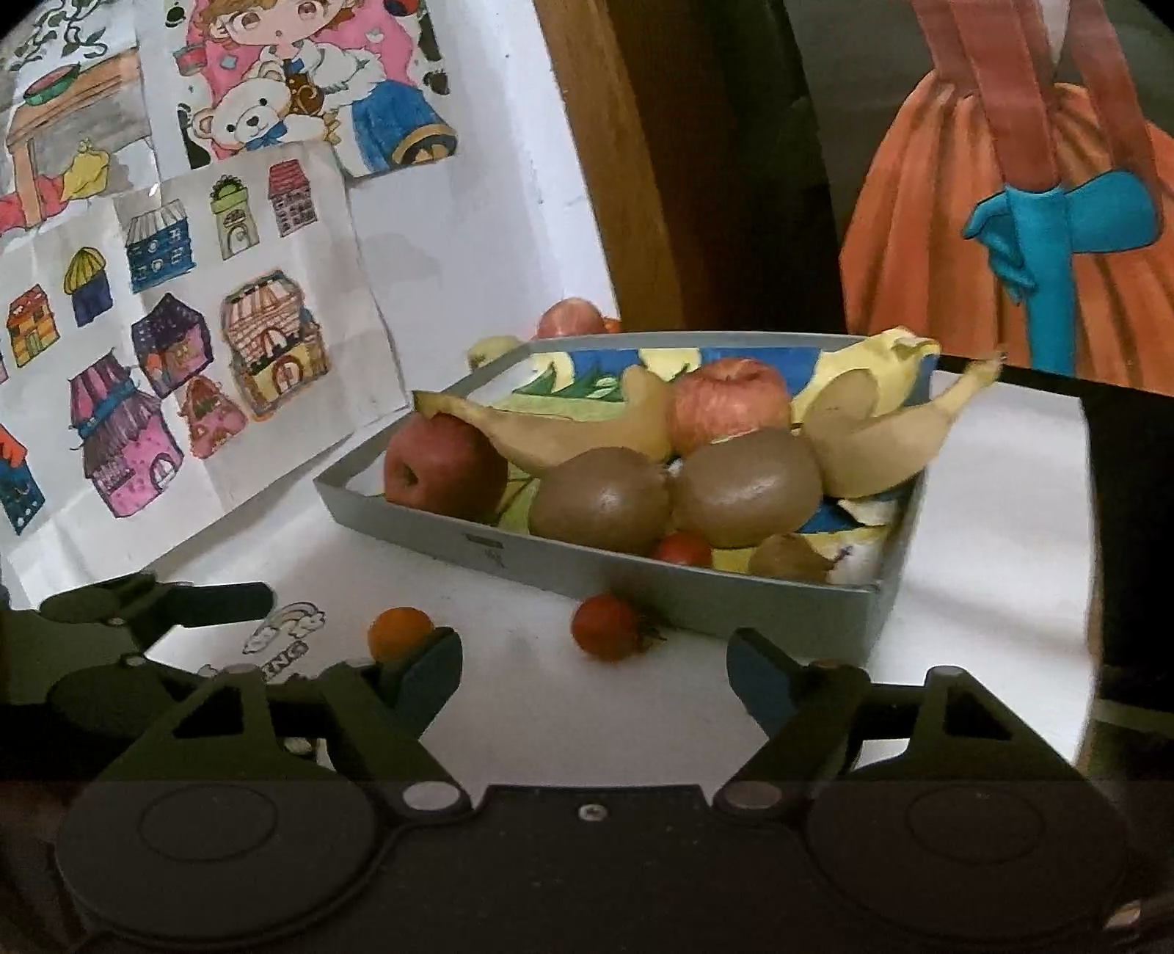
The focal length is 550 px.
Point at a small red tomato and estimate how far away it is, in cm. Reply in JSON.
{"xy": [687, 544], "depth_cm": 21.4}
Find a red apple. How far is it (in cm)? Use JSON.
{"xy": [442, 465], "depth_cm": 26.7}
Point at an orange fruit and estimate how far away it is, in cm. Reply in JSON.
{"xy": [397, 630], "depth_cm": 21.9}
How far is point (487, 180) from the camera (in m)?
0.473
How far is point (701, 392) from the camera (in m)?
0.264
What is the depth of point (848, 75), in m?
0.416
